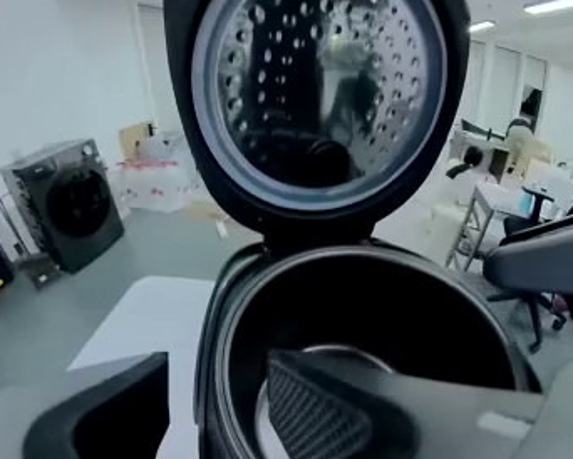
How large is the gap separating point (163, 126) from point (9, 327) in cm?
297.7

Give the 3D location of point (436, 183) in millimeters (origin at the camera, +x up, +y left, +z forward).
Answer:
(395, -1332, 2187)

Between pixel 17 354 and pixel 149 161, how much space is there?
211.5 cm

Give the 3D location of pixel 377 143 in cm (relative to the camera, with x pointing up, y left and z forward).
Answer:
(8.4, -9.3, 24.9)

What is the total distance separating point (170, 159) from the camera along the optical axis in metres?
2.582

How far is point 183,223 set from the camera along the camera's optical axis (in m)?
2.063

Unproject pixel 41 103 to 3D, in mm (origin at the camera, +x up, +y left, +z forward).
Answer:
(1156, 2034, 1374)

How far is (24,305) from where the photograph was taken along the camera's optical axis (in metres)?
1.052

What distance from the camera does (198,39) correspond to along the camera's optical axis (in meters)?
0.142

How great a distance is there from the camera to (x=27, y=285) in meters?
1.194

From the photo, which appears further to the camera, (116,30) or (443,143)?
(116,30)

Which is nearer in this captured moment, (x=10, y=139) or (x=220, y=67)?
(x=220, y=67)

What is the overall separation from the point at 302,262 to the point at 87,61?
2.983 metres

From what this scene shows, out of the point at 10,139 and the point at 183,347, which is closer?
the point at 183,347

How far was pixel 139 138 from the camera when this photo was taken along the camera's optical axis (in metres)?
2.619

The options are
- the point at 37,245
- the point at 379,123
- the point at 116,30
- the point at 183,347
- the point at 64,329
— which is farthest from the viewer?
the point at 116,30

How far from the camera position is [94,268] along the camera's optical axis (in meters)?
1.454

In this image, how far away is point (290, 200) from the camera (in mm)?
250

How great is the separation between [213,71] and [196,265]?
1.589 metres

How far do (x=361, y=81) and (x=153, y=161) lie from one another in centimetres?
261.8

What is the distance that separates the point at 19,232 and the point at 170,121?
8.355 feet

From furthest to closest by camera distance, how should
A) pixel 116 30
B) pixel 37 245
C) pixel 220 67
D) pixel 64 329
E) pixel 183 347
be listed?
pixel 116 30
pixel 37 245
pixel 64 329
pixel 183 347
pixel 220 67

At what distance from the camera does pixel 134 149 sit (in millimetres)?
2571
